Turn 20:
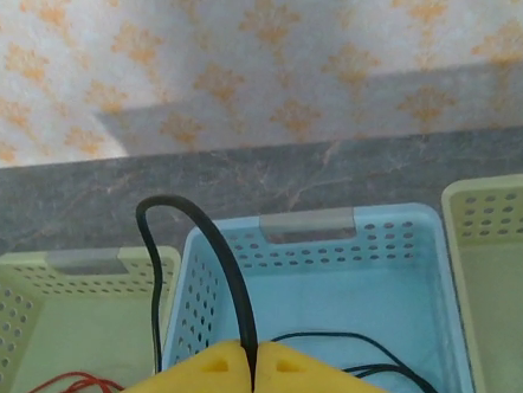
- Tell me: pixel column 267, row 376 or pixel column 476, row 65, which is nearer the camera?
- Pixel column 267, row 376
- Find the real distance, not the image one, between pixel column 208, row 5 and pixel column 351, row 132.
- Approximately 21.6 centimetres
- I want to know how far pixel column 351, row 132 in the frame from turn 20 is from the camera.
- Approximately 53.7 centimetres
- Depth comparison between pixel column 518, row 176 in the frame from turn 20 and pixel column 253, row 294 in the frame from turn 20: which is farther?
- Pixel column 253, row 294 in the frame from turn 20
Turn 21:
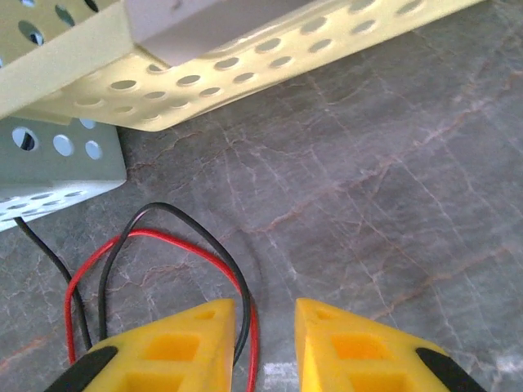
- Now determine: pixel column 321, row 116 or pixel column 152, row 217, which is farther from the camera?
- Pixel column 152, row 217
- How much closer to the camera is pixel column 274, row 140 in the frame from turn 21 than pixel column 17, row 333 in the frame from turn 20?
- 32.8 centimetres
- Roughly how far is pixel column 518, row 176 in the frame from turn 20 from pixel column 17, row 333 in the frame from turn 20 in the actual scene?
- Approximately 48.7 centimetres
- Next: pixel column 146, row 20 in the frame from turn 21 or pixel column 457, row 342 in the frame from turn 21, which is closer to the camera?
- Pixel column 146, row 20 in the frame from turn 21
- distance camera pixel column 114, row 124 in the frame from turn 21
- Approximately 12.7 centimetres
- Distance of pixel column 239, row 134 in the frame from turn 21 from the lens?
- Approximately 14.5 centimetres
